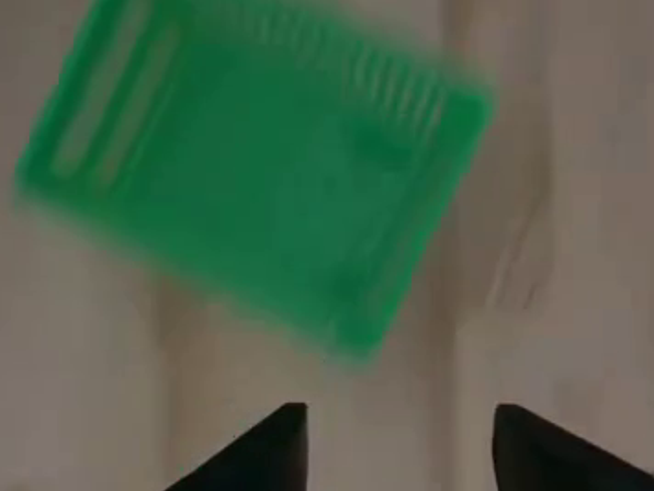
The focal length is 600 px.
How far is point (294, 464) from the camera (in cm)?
8.6
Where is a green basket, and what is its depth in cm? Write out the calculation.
Position in the image: (256, 140)
Endpoints: (71, 55), (432, 229)
Size in the image = √((432 − 71)² + (229 − 55)²) = 401 px
Actual size ≈ 18.4 cm
Depth = focal length × actual size / size in the image = 600 × 18.4 / 401 = 27.5 cm
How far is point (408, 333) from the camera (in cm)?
27.7
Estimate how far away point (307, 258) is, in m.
0.28
